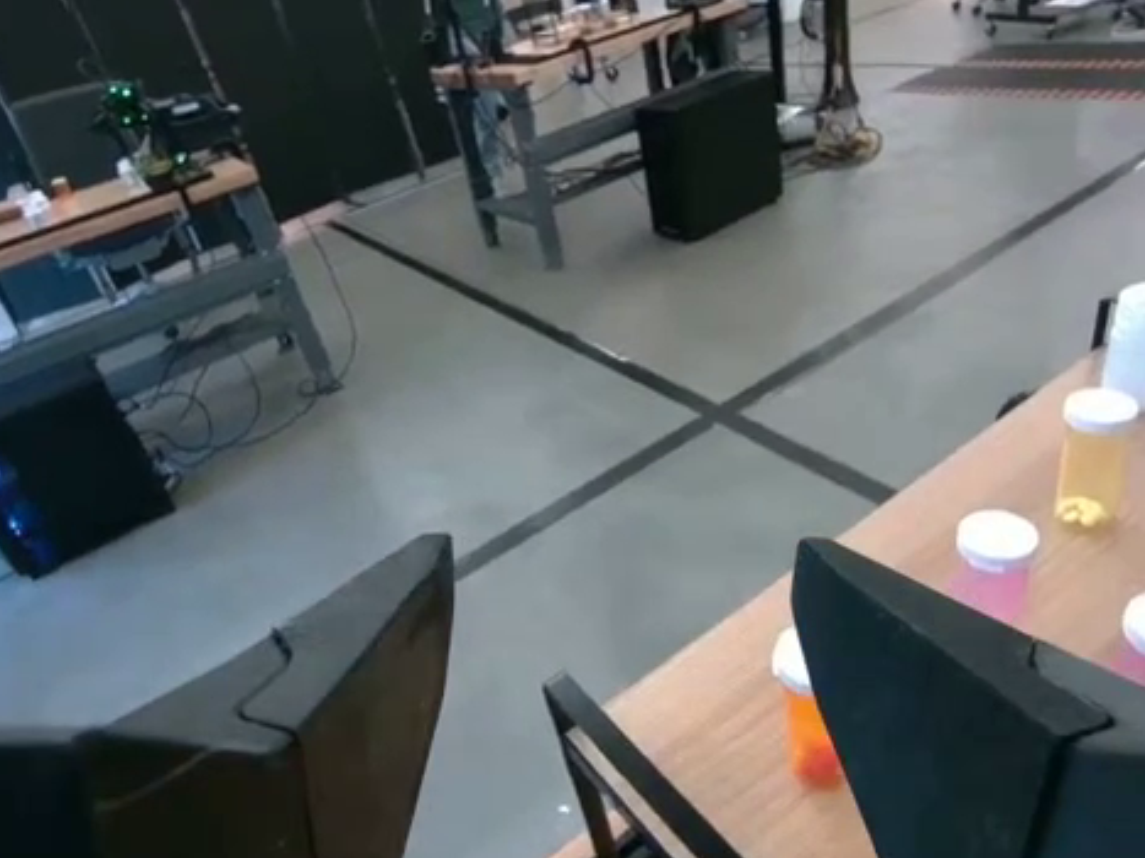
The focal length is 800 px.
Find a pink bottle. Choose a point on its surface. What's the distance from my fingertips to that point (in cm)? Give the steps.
Where the fingertips would meet: at (640, 577), depth ≈ 11.0 cm
Pink bottle: at (999, 538), depth ≈ 28.7 cm
Forward = object depth − fingertip depth = 28.7 − 11.0 = 17.7 cm
Right of the fingertips ≈ 14.7 cm
Down from the fingertips ≈ 1.7 cm
Straight-line distance = √(forward² + right² + down²) = √(17.7² + 14.7² + 1.7²) = 23.1 cm
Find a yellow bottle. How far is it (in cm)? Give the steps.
Pixel: (1097, 408)
Opposite edges: (1090, 529), (1103, 389)
Size in pixels = √((1103 − 1090)² + (529 − 389)²) = 141 px
Physical size ≈ 6.5 cm
Distance = focal length × physical size / size in pixels = 800 × 6.5 / 141 = 36.9 cm
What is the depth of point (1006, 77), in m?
4.51
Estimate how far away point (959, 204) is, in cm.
323.0
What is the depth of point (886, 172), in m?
3.70
